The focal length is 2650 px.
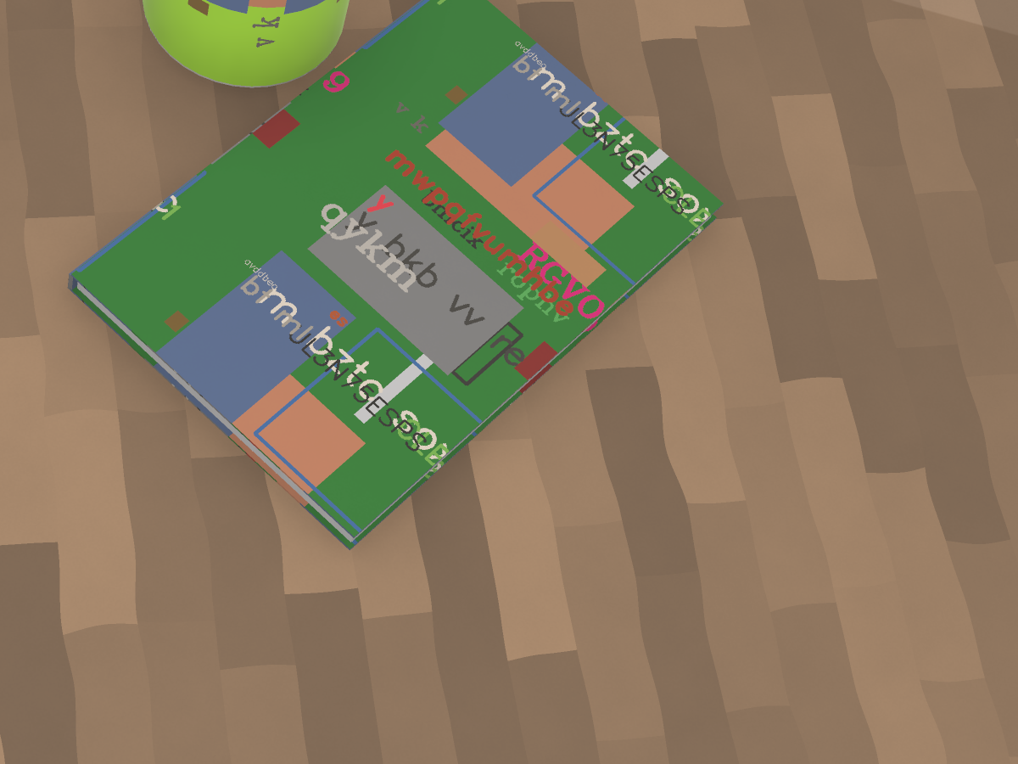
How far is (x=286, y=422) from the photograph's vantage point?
88.3cm

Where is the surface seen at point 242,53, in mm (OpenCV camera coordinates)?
(-94, -115, 933)

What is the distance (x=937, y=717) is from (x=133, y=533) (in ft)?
0.90

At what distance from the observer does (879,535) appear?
918 millimetres

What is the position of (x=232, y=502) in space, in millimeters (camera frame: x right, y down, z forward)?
(-92, 40, 877)

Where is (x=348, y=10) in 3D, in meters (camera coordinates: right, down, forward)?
(-0.060, -0.137, 0.981)

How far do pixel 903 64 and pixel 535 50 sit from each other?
14.9 centimetres

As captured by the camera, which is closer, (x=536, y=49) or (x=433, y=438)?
(x=433, y=438)

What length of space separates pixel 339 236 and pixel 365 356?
48mm

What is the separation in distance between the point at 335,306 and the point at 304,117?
0.08m

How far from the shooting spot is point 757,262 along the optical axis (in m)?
0.96

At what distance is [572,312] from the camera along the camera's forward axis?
925 millimetres

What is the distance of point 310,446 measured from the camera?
0.88 m

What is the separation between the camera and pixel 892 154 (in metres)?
1.00

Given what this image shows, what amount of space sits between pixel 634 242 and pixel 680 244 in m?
0.02

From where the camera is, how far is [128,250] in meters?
0.90

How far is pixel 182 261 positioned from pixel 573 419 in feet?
0.47

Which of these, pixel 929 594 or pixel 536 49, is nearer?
pixel 929 594

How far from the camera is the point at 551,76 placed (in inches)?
38.25

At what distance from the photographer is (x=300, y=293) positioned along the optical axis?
2.977ft
